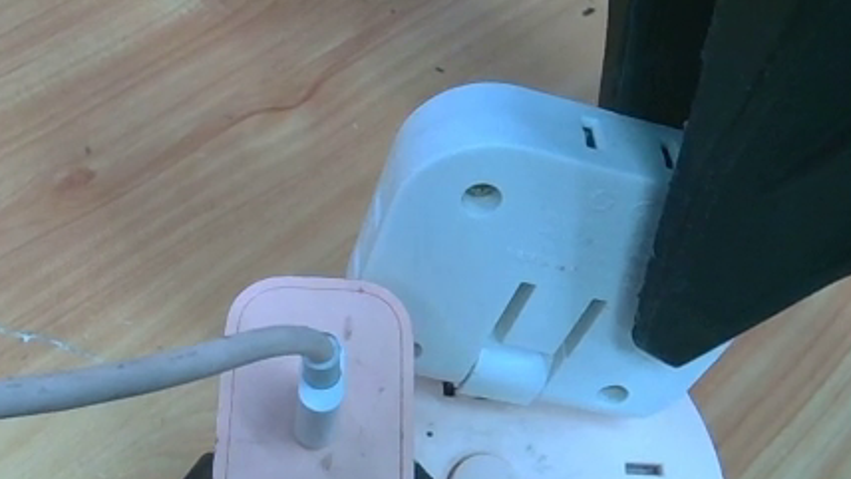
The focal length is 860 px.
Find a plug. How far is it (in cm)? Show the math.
Location: (317, 416)
Edge pixels: (217, 424), (410, 424)
Size in the image = 410 − 217 = 193 px
Physical size ≈ 2.6 cm
Depth = focal length × physical size / size in the image = 860 × 2.6 / 193 = 11.6 cm
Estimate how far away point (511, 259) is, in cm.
13.5
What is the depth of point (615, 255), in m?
0.133
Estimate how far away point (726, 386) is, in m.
0.212
